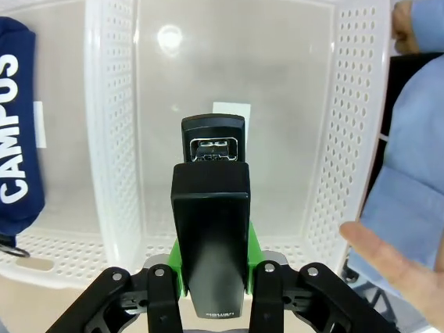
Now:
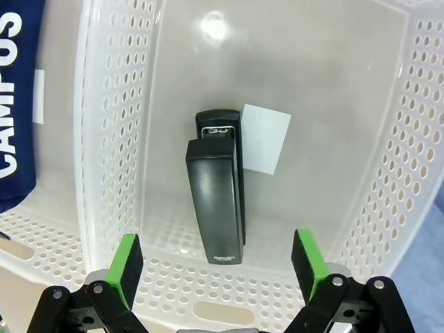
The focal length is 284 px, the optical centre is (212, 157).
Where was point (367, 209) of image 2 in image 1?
[327, 167]
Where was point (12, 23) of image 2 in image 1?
[9, 64]
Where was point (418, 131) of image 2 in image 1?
[352, 97]
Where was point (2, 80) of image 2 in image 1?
[7, 115]
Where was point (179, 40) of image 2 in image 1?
[153, 60]
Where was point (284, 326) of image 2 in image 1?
hidden
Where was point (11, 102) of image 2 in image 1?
[17, 133]
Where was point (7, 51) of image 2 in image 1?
[8, 88]
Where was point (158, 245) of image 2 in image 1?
[161, 235]
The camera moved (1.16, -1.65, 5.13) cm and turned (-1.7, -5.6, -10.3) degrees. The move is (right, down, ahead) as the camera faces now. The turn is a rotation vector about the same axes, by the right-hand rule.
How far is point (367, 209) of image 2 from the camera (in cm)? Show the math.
Same point in image 1: (327, 167)
Lens distortion: too large to triangulate
Depth by eye ~ 19.8 cm
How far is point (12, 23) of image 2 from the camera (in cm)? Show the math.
Same point in image 1: (9, 64)
Lens distortion: too large to triangulate
Depth by eye ~ 17.0 cm
